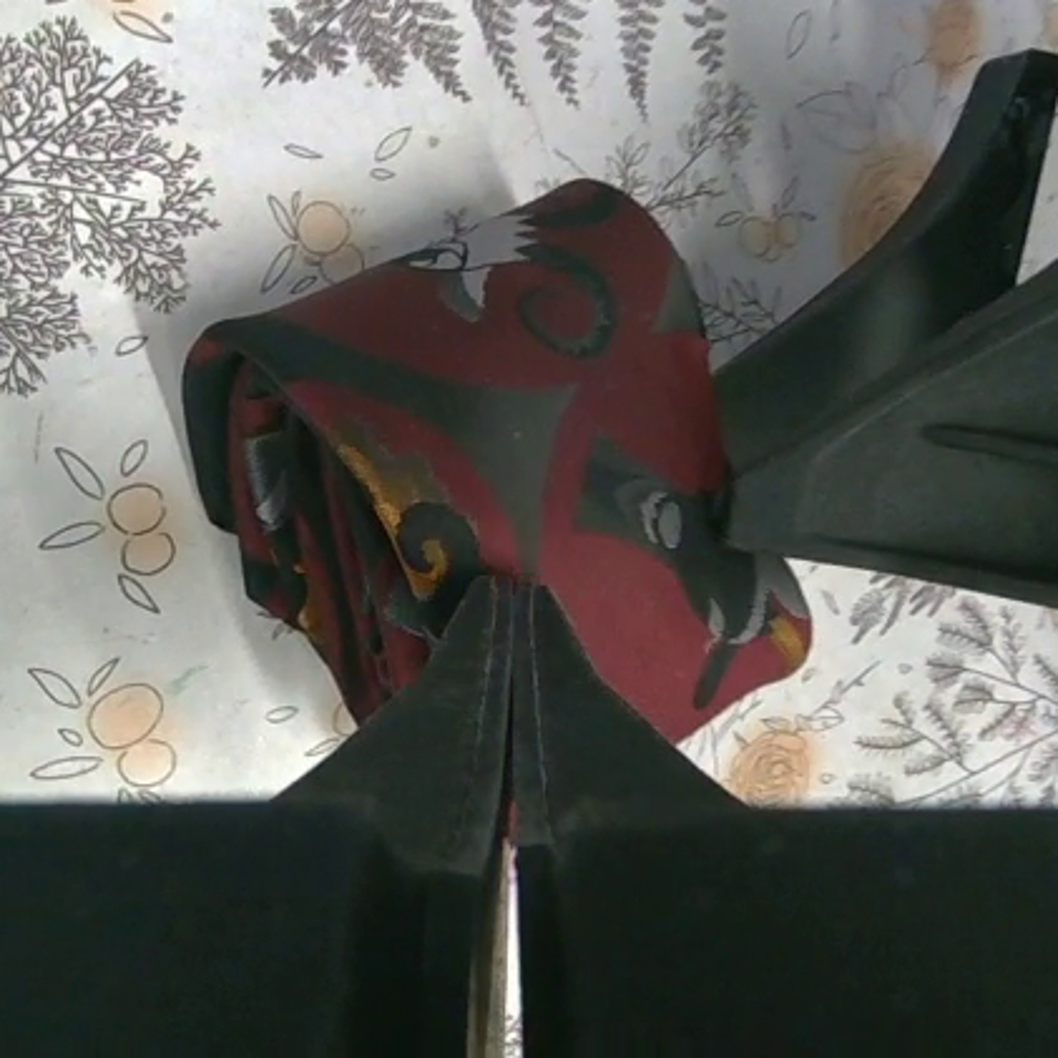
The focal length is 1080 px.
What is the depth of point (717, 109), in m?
0.24
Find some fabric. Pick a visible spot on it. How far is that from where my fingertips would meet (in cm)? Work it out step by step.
Where the fingertips would meet: at (519, 603), depth ~ 14.9 cm
Fabric: at (453, 418), depth ~ 15.0 cm
Forward = object depth - fingertip depth = 15.0 - 14.9 = 0.1 cm
Right of the fingertips ~ -0.9 cm
Down from the fingertips ~ -2.5 cm
Distance = sqrt(forward**2 + right**2 + down**2) = sqrt(0.1**2 + (-0.9)**2 + (-2.5)**2) = 2.7 cm
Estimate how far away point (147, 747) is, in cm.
19.2
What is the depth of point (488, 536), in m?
0.15
